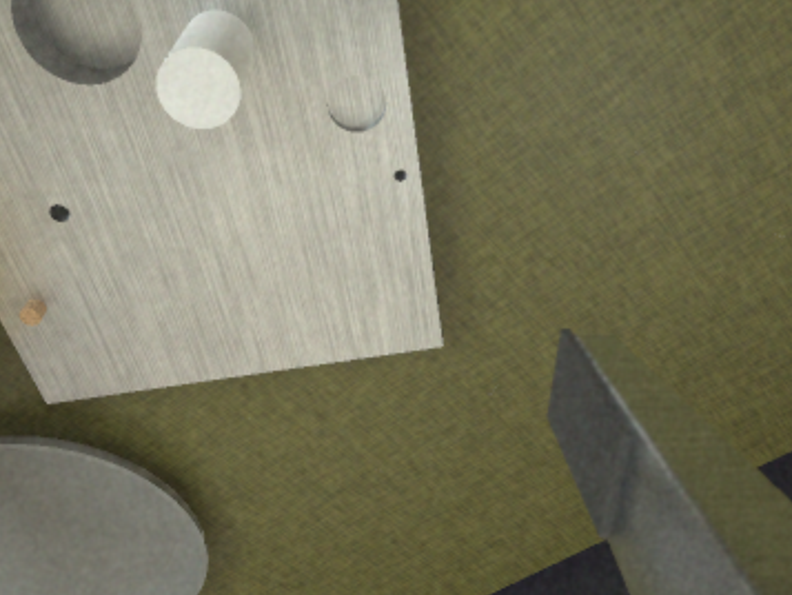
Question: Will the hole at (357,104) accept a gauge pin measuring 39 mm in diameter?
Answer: no

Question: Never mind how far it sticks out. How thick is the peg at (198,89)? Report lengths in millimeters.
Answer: 23 mm

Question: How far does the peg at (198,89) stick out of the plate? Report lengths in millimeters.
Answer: 42 mm

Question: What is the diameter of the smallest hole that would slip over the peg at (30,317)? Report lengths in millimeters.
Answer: 8 mm

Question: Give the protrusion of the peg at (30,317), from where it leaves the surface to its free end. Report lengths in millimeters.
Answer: 7 mm

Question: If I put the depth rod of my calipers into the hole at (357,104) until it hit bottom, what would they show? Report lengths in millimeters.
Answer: 4 mm

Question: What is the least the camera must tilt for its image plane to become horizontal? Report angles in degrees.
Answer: 36°

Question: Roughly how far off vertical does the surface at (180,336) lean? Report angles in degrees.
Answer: 90°

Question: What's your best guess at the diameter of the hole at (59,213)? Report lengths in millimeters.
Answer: 8 mm

